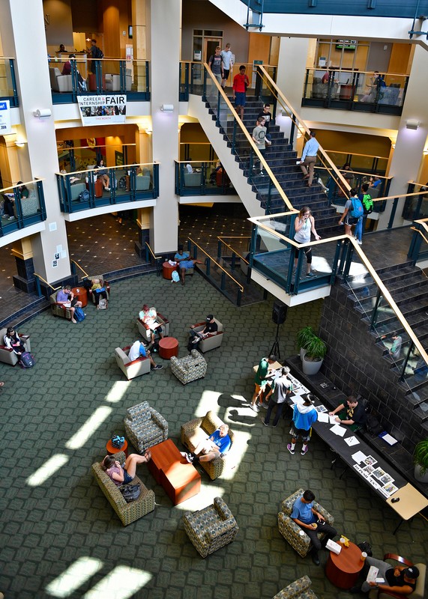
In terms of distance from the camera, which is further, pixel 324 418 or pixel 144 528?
pixel 324 418

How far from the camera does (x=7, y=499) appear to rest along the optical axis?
8719 mm

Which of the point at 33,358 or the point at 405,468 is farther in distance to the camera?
the point at 33,358

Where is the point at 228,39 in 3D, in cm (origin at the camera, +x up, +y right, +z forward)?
(1077, 59, 1998)

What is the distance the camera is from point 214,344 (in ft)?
42.3

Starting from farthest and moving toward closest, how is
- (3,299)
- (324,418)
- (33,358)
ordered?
(3,299) > (33,358) > (324,418)

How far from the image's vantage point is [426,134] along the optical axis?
15508 mm

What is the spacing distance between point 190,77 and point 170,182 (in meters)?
3.32

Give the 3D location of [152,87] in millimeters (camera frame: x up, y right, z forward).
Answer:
(6584, -1905, 14977)

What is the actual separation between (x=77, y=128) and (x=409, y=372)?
48.8 feet

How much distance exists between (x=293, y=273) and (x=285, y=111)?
6.91 m

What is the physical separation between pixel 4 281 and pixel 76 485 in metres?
8.75

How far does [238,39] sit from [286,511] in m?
18.6

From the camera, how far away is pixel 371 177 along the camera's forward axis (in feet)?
53.1

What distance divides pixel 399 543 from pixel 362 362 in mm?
3516

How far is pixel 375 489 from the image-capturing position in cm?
862

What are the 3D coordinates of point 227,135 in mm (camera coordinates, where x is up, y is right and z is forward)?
(4758, 390, 13977)

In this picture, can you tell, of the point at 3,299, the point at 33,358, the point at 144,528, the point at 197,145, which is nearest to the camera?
the point at 144,528

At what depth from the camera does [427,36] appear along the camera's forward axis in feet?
36.7

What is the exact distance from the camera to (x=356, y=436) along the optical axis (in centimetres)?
986

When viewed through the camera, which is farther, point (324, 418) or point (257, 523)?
point (324, 418)

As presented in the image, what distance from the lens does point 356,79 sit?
52.9ft

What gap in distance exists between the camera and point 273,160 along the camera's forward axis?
13.9m
